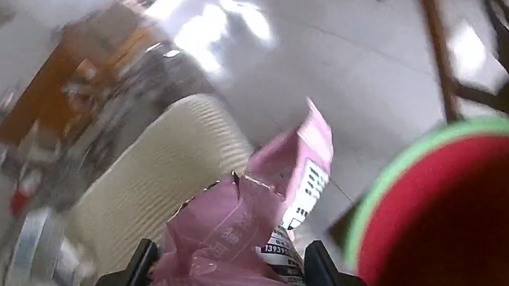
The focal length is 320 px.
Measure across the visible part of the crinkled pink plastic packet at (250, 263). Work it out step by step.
Physical size: about 5.2 cm
Endpoints: (157, 262), (301, 265)
Size in the image = sqrt((301 - 157)^2 + (265 - 262)^2) = 144 px
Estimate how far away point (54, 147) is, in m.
0.839
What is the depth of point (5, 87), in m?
1.633
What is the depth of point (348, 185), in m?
1.070
